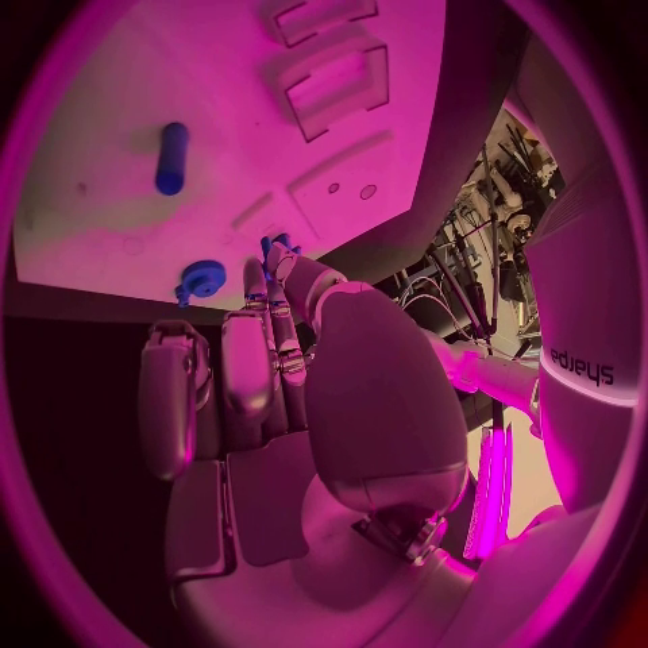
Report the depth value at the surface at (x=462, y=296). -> Approximately 56.3 cm.
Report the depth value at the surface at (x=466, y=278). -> Approximately 63.9 cm.
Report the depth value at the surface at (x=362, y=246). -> Approximately 35.5 cm.
